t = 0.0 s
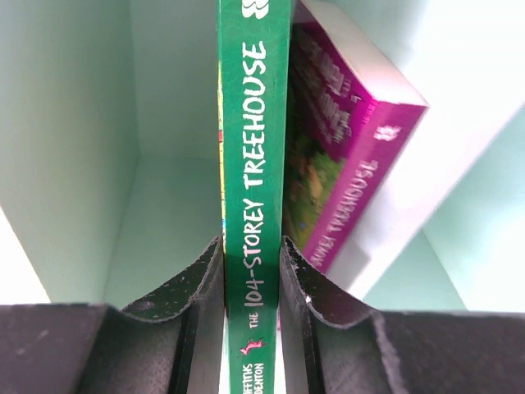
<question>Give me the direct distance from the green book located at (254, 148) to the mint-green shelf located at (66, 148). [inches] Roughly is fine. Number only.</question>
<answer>4</answer>
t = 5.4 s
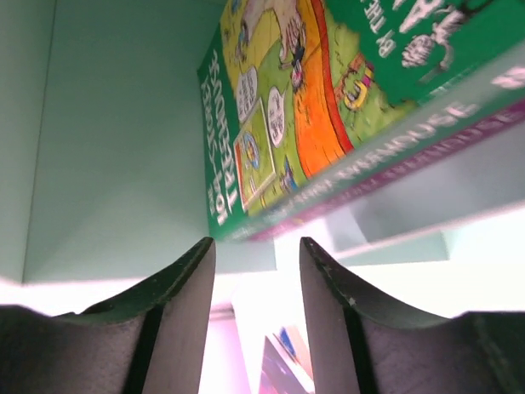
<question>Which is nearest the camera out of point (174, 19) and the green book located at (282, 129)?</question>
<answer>green book located at (282, 129)</answer>
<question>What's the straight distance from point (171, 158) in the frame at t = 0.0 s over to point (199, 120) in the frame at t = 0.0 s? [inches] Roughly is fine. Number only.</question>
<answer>2</answer>
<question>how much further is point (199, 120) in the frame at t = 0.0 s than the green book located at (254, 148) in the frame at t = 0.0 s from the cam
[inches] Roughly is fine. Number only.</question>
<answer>9</answer>
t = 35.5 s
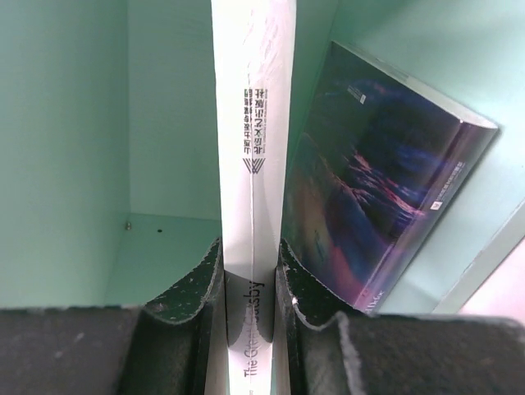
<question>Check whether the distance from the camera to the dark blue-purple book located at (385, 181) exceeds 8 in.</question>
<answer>No</answer>
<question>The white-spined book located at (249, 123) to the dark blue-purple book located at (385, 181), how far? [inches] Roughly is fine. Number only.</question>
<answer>3</answer>
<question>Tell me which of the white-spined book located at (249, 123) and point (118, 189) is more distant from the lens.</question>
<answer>point (118, 189)</answer>
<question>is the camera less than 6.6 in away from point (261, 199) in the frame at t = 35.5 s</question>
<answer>Yes</answer>
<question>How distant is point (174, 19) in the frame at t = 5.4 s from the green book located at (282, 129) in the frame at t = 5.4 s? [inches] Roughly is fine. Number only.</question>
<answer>7</answer>
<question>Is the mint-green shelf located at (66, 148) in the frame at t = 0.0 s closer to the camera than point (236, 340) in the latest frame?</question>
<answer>No</answer>
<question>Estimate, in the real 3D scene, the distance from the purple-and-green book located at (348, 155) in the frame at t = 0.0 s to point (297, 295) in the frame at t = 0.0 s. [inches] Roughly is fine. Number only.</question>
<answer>3</answer>
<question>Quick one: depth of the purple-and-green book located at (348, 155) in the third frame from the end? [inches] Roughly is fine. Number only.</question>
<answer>5</answer>
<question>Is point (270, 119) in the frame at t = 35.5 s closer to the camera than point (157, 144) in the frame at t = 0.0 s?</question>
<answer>Yes</answer>
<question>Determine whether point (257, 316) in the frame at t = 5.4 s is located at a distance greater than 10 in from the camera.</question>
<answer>Yes</answer>
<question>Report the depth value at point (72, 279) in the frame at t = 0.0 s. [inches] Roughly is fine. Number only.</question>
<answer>7</answer>
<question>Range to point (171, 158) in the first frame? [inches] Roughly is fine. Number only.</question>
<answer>14</answer>
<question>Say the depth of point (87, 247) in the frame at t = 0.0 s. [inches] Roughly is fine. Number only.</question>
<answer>8</answer>
